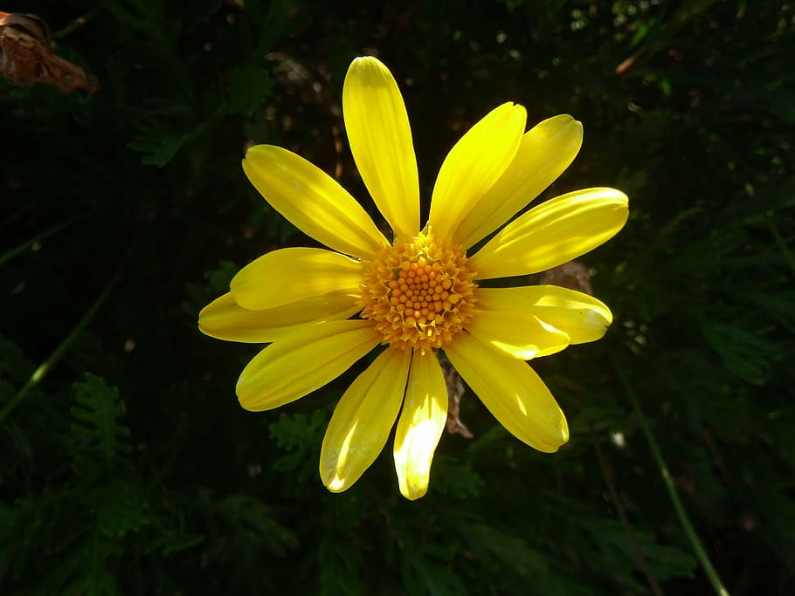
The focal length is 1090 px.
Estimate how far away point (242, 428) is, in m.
0.156
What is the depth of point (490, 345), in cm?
12.5
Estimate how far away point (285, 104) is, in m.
0.168
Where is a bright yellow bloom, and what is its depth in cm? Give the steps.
Location: (416, 281)
Edges: (245, 407), (580, 138)
Span in the image = √((580 − 245)² + (407 − 138)²) = 430 px
True span ≈ 4.9 cm
Distance from the camera = focal length × true span ÷ span in the image = 1090 × 4.9 ÷ 430 = 12.4 cm
